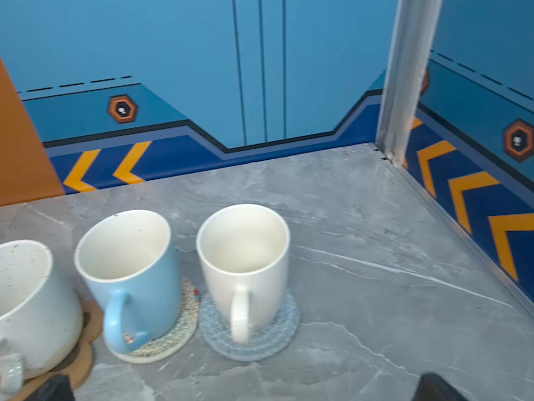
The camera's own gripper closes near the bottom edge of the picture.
For alignment with the blue cup near (x=125, y=254), the direction of travel is left.
The axial distance from the jaws to the blue cup near (x=125, y=254) is 22.4 centimetres.
